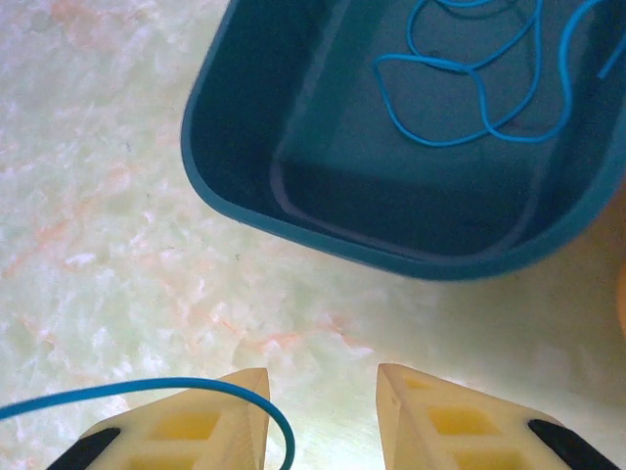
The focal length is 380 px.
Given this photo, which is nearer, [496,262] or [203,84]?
[496,262]

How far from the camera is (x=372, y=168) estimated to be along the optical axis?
19.6 centimetres

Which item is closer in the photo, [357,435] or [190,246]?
[357,435]

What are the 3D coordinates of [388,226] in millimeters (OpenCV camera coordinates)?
(35, -4, 185)

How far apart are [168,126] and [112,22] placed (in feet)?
0.48

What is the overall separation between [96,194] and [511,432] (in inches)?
11.81

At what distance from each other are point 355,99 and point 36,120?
11.87 inches

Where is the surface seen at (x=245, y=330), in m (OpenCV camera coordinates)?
(-0.038, 0.051, 0.205)

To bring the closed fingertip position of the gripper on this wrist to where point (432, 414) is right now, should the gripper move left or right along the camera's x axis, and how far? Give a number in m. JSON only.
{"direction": "right", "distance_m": 0.020}

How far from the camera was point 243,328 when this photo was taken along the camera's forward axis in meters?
0.21

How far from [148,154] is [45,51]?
0.21m

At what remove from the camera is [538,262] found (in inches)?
6.30

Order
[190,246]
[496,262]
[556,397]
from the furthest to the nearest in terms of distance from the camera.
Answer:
[190,246], [556,397], [496,262]

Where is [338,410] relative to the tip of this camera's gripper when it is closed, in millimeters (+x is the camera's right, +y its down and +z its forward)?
(9, 45, 83)

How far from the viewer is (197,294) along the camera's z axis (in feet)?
0.73

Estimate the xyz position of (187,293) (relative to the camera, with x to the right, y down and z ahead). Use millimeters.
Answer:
(-76, 34, 226)

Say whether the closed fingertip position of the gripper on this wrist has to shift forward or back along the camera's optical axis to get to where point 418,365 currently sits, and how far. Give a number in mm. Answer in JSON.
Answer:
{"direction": "forward", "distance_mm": 75}

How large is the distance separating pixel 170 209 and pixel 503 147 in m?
0.20

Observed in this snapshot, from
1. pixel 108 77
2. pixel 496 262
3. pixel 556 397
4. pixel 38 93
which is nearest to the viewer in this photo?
pixel 496 262

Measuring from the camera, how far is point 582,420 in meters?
0.14

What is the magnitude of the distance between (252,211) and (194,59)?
192 mm

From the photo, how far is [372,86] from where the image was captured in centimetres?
20.9

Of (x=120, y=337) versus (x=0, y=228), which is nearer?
(x=120, y=337)

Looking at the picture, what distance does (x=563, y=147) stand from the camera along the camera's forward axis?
156 mm

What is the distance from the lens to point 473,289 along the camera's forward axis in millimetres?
167

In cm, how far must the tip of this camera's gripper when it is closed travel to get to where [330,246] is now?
4.8

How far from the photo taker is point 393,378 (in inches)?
3.19
